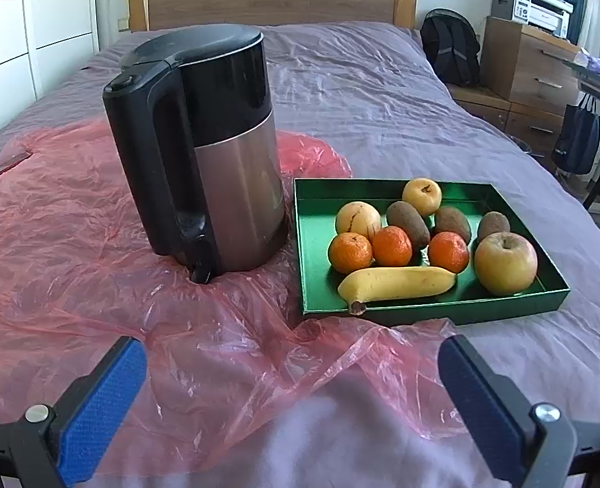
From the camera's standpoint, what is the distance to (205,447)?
20.5 cm

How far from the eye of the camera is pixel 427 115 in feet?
2.488

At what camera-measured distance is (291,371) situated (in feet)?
0.801

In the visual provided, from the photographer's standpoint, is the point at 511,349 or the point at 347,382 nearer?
the point at 347,382

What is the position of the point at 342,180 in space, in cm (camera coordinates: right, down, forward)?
(5.5, -8.1, 44.3)

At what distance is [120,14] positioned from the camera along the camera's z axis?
1494mm

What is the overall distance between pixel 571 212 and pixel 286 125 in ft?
1.806

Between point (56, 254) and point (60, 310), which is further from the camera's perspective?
point (56, 254)

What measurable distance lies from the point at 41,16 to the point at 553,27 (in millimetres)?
2544

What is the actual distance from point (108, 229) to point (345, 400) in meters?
0.344

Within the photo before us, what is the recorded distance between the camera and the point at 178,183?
0.905 ft

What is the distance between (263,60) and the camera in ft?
0.868

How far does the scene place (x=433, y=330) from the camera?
25.6 cm

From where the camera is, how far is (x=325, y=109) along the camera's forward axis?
28.75 inches

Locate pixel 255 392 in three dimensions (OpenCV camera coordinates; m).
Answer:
(-0.031, 0.105, 0.230)

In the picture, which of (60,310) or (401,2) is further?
(401,2)

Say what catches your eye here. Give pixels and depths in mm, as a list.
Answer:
- banana (395, 283): 303 mm
- green tray (314, 247): 379 mm

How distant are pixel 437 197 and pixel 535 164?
0.414m
